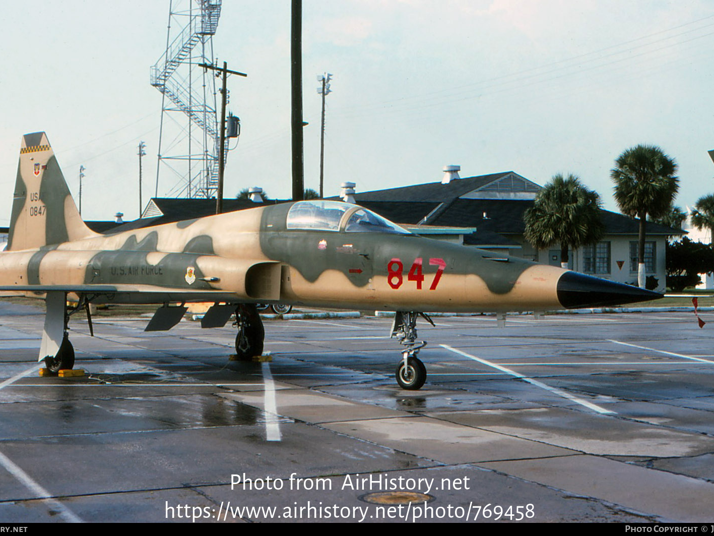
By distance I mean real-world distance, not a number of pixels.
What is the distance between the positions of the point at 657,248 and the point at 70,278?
1819 inches

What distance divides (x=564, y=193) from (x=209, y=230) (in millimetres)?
33706

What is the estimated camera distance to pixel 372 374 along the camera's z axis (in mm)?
12667

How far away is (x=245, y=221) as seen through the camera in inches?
483

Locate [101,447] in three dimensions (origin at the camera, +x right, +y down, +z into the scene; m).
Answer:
(-2.30, 1.61, 7.11)

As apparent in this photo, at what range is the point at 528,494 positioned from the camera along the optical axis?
5601 millimetres

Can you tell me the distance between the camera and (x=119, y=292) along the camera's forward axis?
1233cm

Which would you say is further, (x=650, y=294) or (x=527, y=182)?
(x=527, y=182)

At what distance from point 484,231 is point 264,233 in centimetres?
3525

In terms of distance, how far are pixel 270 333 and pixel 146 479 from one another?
50.0 ft

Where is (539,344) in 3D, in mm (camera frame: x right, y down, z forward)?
(4227, 1770, 18367)

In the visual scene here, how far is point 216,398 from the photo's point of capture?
10078 mm

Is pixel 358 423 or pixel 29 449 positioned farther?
pixel 358 423

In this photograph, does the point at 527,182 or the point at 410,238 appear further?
the point at 527,182

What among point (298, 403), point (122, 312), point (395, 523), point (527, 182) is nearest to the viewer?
point (395, 523)

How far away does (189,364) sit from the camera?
1394 centimetres

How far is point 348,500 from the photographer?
5.46 meters

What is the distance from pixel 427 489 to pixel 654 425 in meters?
3.76

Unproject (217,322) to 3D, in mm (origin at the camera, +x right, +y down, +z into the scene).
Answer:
(-2414, 953, 13745)

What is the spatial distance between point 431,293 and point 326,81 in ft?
144

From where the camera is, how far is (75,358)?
48.5 ft

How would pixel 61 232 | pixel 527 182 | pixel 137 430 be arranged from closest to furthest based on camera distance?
1. pixel 137 430
2. pixel 61 232
3. pixel 527 182

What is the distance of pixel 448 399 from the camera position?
10.2 m
